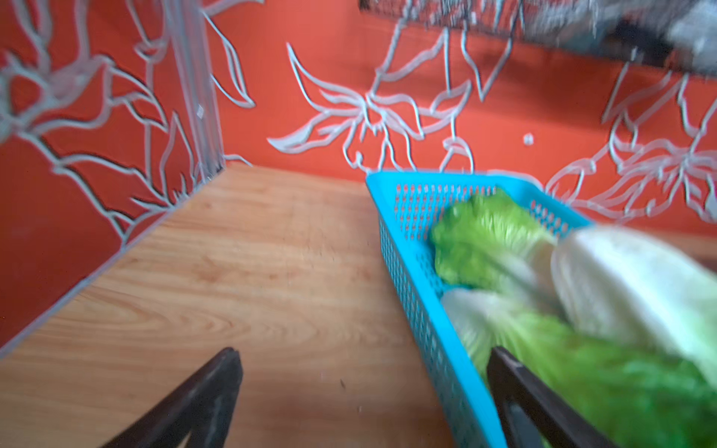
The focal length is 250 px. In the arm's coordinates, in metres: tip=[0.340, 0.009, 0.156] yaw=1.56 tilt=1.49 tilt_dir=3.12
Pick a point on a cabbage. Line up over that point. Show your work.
Cabbage: at (643, 394)
Spot straight below the gripper: below the image
Offset right in the image ≈ 0.136 m
Offset up in the image ≈ 0.004 m
Image right, in the arm's axes = (cos(yaw), sin(yaw)) = (cos(1.56), sin(1.56)) = (0.011, 1.000)
Image up, in the arm's axes = (-sin(yaw), cos(yaw)) = (-1.000, 0.011)
Move = offset right * image right + offset up * image up = 0.136 * (0.011, 1.000) + 0.004 * (-1.000, 0.011) = (-0.003, 0.136) m
Target = tip + move = (0.340, 0.009) + (-0.003, 0.136) = (0.337, 0.145) m
Distance to move = sqrt((-0.003)^2 + 0.136^2) = 0.136 m
Already lined up (within 0.02 m)? 0.136 >= 0.02, so no
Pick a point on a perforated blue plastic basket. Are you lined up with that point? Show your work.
Perforated blue plastic basket: at (412, 196)
Spot straight below the gripper: below the image
Offset right in the image ≈ 0.078 m
Offset up in the image ≈ 0.264 m
Image right, in the arm's axes = (cos(yaw), sin(yaw)) = (cos(1.56), sin(1.56)) = (0.011, 1.000)
Image up, in the arm's axes = (-sin(yaw), cos(yaw)) = (-1.000, 0.011)
Move = offset right * image right + offset up * image up = 0.078 * (0.011, 1.000) + 0.264 * (-1.000, 0.011) = (-0.263, 0.081) m
Target = tip + move = (0.340, 0.009) + (-0.263, 0.081) = (0.077, 0.090) m
Distance to move = sqrt((-0.263)^2 + 0.081^2) = 0.275 m
Lined up (within 0.02 m)? 0.275 >= 0.02, so no
